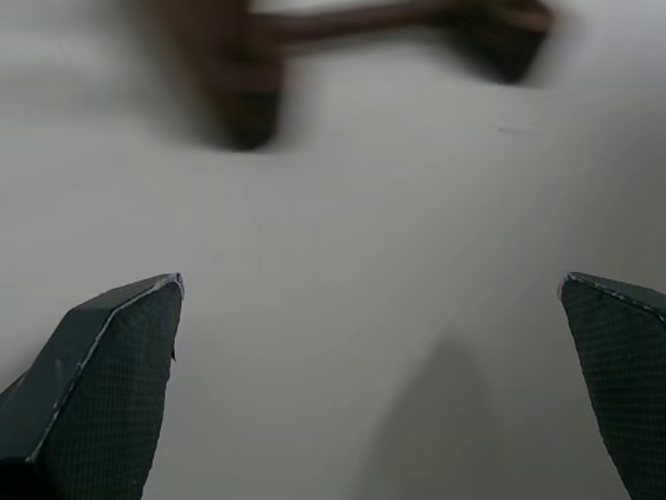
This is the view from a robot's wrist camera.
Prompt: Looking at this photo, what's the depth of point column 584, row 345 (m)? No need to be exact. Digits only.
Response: 0.10

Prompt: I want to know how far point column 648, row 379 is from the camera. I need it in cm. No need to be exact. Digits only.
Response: 8

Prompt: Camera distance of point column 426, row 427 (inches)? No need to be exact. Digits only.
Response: 4

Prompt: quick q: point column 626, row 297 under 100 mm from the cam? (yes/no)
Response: Yes

